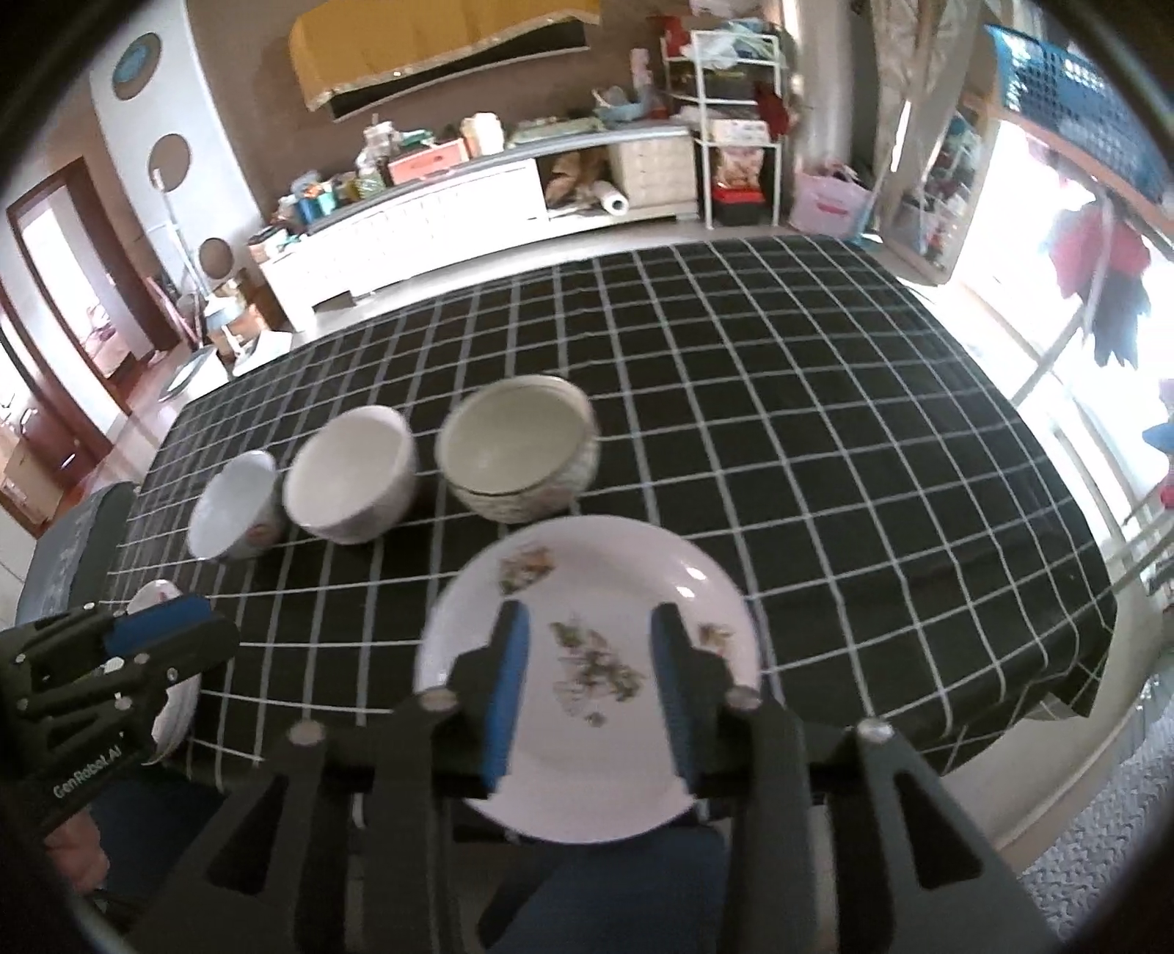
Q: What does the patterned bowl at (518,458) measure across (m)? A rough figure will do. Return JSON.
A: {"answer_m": 0.10}
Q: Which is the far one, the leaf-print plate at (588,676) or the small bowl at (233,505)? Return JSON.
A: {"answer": "small bowl"}
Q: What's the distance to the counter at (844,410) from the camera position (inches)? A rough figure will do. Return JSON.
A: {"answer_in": 13}
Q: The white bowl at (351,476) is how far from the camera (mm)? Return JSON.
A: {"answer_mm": 322}
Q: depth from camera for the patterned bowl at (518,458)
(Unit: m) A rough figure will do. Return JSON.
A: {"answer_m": 0.30}
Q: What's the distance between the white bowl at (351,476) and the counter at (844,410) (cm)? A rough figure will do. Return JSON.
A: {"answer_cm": 40}
